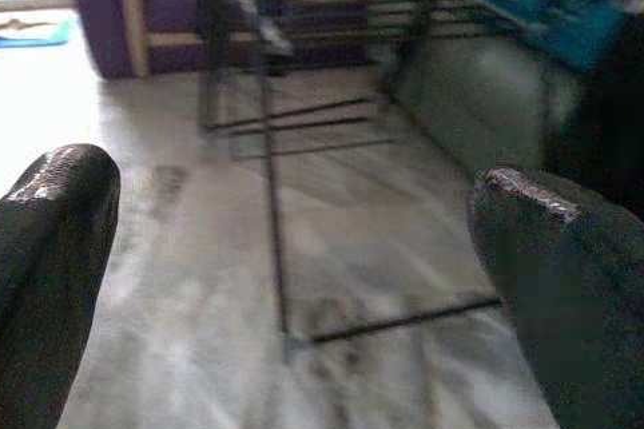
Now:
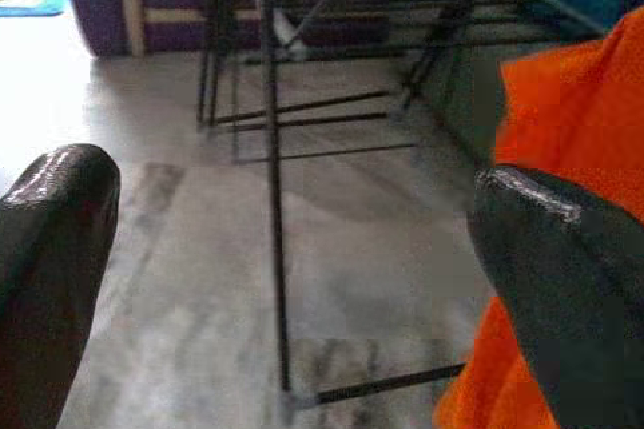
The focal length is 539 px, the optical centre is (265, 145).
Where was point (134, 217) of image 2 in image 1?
[145, 209]
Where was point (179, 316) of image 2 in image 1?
[191, 286]
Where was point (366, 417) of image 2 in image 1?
[354, 357]
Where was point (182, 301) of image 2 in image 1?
[192, 274]
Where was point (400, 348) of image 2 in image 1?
[383, 303]
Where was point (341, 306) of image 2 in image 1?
[330, 273]
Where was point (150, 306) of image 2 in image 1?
[165, 279]
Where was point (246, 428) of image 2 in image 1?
[253, 368]
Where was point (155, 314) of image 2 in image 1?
[170, 285]
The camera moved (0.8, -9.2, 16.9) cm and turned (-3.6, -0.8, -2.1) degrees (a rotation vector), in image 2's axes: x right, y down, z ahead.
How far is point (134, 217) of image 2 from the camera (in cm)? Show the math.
In image 1: (145, 209)
Lens distortion: small
Corrected for the turn = (145, 209) rotated by (3.6, 0.8, 2.1) degrees = (152, 170)
Shift in y = 170 - 217 = -47 px
Pixels from centre = 170 - 145 = 25 px
Depth = (focal length · move down - pixels from centre · move ahead) / shift = (539 · (-9.2) - 25 · 16.9) / (-47) = (-4958.8 - 422.5) / (-47) = -5381.3 / (-47) = 114.5 cm
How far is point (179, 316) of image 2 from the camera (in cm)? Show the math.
In image 1: (191, 286)
Lens distortion: small
Corrected for the turn = (191, 286) rotated by (3.6, 0.8, 2.1) degrees = (195, 248)
Shift in y = 248 - 316 = -68 px
Pixels from centre = 248 - 145 = 103 px
Depth = (focal length · move down - pixels from centre · move ahead) / shift = (539 · (-9.2) - 103 · 16.9) / (-68) = (-4958.8 - 1740.7) / (-68) = -6699.5 / (-68) = 98.5 cm
